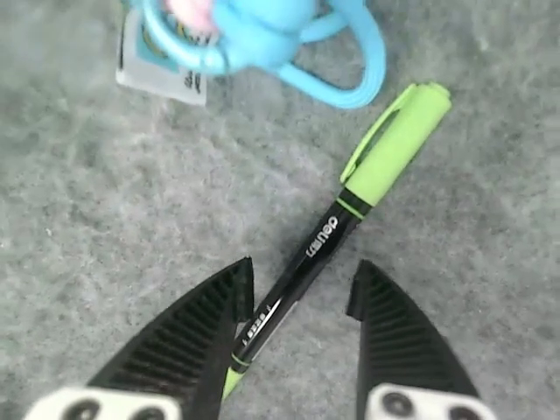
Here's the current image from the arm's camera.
Pixel (179,394) or the lime-green cap at (386,149): which one is farther away from the camera?
The lime-green cap at (386,149), by depth.
From this vantage point, how far off is pixel (472,152)? A rough figure will do.
Estimated at 5 inches.
distance camera pixel (18,369)
A rough figure will do.
Pixel (18,369) sits about 6 inches away.
More than 10 inches between the camera and pixel (3,321)? Answer yes or no.
No.
What distance separates pixel (416,157) from the camera? A rough figure will do.
Looks like 5 inches.
Please report the distance between the lens and pixel (453,324). A rough figure will do.
I'd estimate 6 inches.
